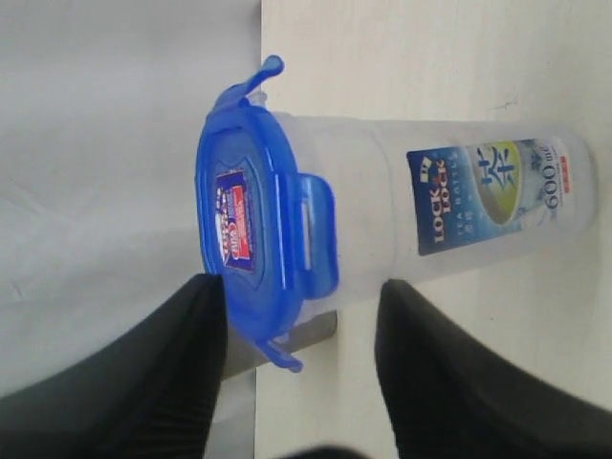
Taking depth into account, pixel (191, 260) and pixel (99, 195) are 126 mm apart.
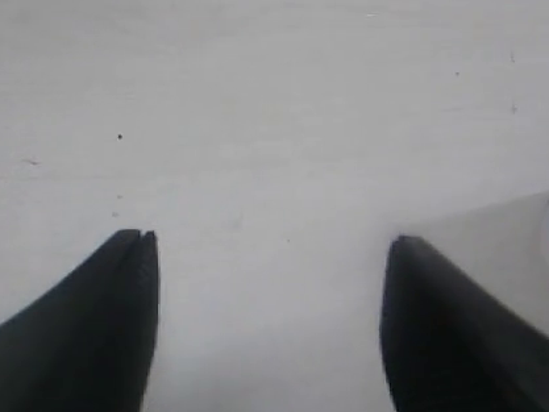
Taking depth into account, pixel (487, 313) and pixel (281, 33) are 181 mm apart.
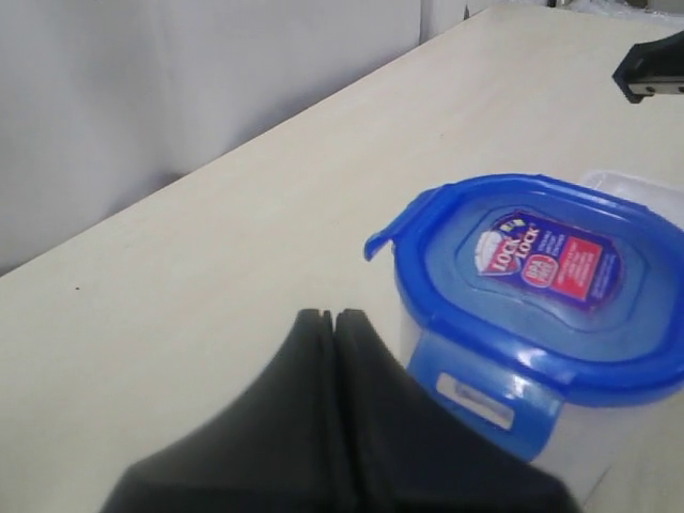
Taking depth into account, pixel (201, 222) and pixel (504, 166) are 289 mm apart.
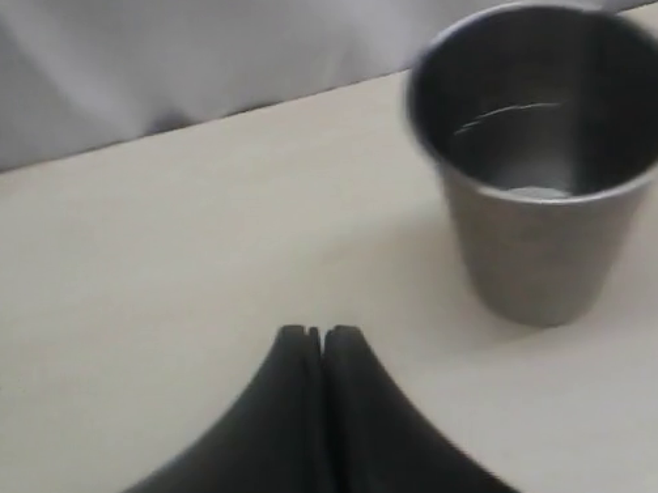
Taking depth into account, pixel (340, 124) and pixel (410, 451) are 333 mm apart.
